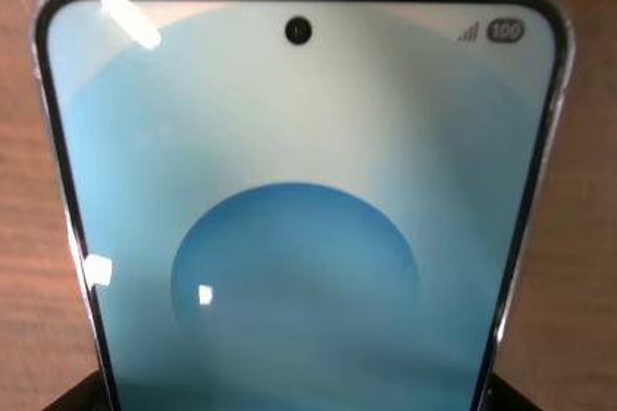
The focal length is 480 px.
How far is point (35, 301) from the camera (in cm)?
9.1
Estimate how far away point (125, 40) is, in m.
0.060
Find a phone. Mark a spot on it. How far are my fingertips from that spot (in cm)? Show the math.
Where the fingertips would meet: pixel (294, 398), depth ≈ 9.5 cm
Phone: pixel (303, 125), depth ≈ 6.5 cm
Forward = object depth - fingertip depth = 6.5 - 9.5 = -3.0 cm
Right of the fingertips ≈ 0.2 cm
Down from the fingertips ≈ -4.8 cm
Total distance = √(forward² + right² + down²) = √((-3.0)² + 0.2² + (-4.8)²) = 5.7 cm
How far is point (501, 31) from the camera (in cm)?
6.0
